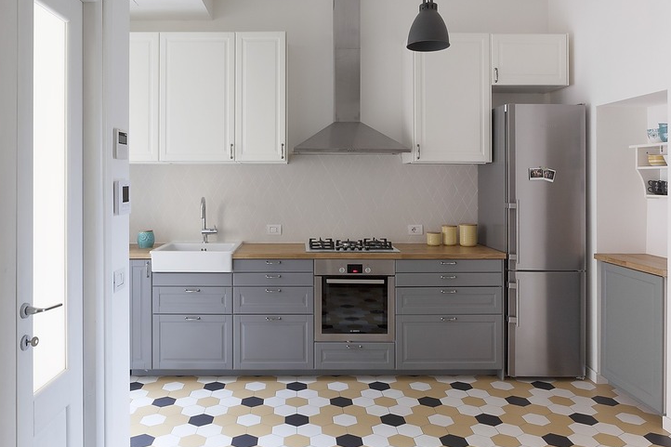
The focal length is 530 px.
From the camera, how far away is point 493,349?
12.6 ft

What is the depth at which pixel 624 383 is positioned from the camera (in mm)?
3367

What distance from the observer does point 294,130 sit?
14.4 ft

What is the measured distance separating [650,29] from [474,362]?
2443 mm

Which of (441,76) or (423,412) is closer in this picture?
(423,412)

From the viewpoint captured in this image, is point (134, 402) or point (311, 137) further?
point (311, 137)

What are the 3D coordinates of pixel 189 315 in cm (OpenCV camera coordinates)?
(-104, 65, 382)

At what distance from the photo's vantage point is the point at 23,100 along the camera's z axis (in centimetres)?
156

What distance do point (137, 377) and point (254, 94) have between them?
2.24m

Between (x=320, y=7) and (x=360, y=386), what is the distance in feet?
9.82

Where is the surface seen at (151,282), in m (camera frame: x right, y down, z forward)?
(-1.31, 0.41, 3.81)

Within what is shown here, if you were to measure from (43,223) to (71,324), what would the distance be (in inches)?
16.2

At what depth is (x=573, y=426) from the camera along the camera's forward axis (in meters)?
3.06

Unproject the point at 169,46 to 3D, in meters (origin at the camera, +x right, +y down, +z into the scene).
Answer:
(-1.23, -1.31, 3.98)

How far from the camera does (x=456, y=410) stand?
3.30 m

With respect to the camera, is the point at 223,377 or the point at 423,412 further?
the point at 223,377

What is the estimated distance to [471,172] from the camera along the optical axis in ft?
14.6

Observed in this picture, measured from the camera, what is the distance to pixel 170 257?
3.78m

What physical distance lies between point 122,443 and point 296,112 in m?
2.86

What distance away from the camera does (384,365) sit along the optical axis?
3833mm

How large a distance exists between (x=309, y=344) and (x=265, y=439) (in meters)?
0.99
